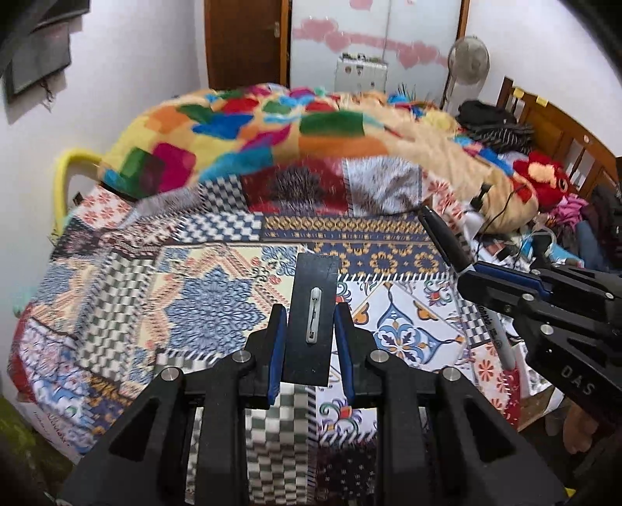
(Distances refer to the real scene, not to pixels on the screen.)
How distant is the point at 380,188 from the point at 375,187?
0.010 metres

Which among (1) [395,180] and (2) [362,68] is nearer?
(1) [395,180]

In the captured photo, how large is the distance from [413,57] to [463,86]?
497 mm

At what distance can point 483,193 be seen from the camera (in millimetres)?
370

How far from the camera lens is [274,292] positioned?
297 mm

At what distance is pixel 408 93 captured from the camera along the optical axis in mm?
1672

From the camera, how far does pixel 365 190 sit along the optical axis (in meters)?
0.434

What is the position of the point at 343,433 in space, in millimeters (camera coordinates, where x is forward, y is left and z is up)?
(192, -33, -189)

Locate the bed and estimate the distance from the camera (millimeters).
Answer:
(163, 296), 286 millimeters

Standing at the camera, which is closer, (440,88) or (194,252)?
(194,252)

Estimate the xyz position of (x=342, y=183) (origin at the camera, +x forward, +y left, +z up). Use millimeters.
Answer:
(439, -59, 128)

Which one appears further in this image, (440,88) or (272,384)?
(440,88)

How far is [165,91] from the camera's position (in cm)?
139.2

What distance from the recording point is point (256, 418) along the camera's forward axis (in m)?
0.198

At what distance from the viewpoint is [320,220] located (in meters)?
0.383

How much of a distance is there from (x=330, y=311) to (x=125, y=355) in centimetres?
29.7

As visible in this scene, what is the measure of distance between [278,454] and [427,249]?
0.353 m

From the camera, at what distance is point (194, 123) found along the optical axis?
54.2 cm
